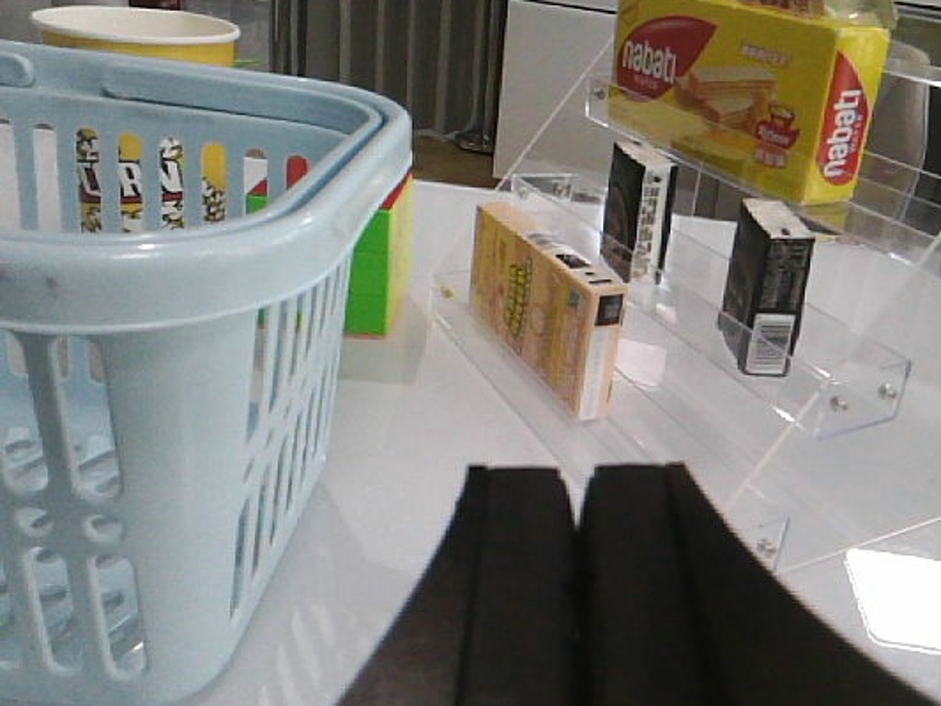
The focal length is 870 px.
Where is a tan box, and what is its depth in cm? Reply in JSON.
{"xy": [547, 306], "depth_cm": 51.3}
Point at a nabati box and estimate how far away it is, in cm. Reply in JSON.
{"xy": [750, 85], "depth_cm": 47.5}
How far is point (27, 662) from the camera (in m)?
0.282
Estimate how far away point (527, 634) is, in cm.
8.2
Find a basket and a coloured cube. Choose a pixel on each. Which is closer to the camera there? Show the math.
Basket: at (158, 296), depth ≈ 20.3 cm
Coloured cube: at (375, 252), depth ≈ 54.8 cm
Comparison: 20.3 < 54.8
Closer to the camera: basket
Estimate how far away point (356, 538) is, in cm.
39.6
